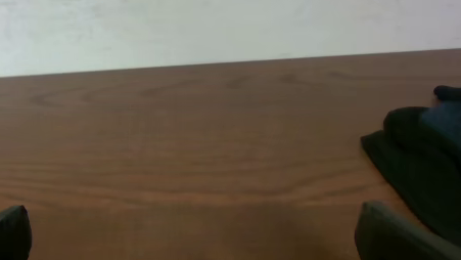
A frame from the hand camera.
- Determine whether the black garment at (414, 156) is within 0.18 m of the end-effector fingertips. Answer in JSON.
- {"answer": false}
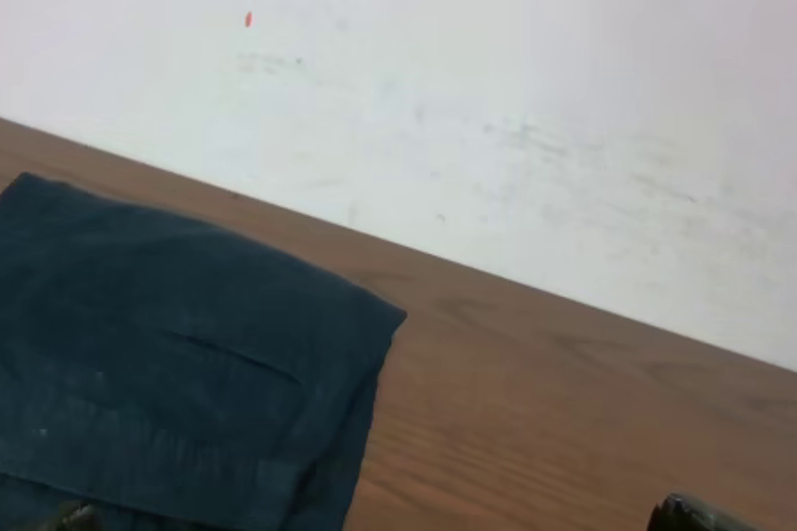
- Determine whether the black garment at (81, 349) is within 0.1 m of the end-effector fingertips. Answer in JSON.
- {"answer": false}
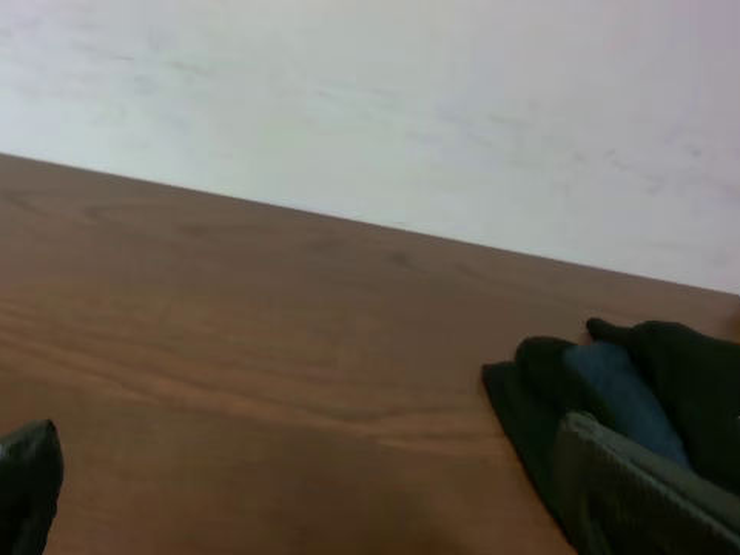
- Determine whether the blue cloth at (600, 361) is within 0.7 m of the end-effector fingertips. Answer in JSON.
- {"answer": true}
